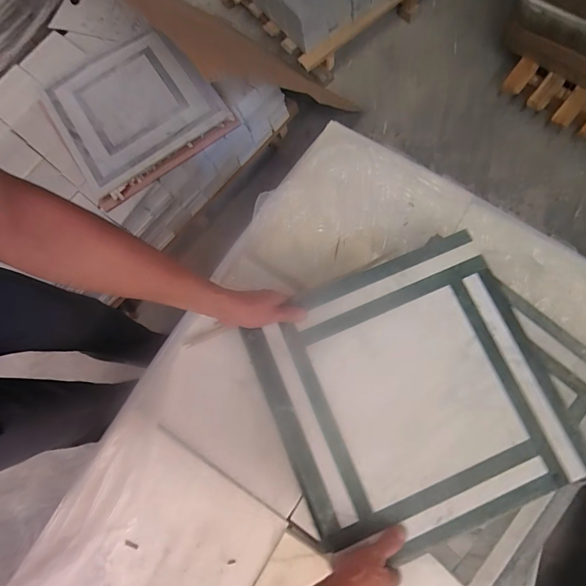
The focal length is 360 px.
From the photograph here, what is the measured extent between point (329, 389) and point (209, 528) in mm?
305

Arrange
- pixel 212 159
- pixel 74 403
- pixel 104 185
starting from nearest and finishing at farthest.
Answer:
1. pixel 74 403
2. pixel 104 185
3. pixel 212 159

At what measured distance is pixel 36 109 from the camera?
106.1 centimetres

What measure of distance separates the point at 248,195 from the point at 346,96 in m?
0.525

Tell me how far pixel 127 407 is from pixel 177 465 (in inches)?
5.04

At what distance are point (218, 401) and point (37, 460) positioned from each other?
1.075 m

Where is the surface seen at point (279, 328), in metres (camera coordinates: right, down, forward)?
(-0.020, 0.055, 0.554)

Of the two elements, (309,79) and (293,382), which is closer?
(293,382)

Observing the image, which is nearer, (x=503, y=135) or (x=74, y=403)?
(x=74, y=403)

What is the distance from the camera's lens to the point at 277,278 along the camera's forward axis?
67.1 cm

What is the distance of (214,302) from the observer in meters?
0.491

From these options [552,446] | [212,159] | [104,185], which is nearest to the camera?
[552,446]

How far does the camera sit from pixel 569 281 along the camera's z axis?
0.617m

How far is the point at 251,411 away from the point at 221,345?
0.126m

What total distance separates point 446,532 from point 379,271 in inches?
15.05

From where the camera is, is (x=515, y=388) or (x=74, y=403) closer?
(x=515, y=388)

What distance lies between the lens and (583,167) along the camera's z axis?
3.653 ft

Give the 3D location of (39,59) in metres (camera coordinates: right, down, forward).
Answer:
(-0.801, -0.741, 1.154)

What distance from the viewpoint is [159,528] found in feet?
1.932

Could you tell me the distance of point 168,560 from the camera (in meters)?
0.573

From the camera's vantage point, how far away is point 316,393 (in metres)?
0.544

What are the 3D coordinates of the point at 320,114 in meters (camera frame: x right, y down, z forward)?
(0.103, -0.662, 1.308)

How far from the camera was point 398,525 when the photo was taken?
49.4cm
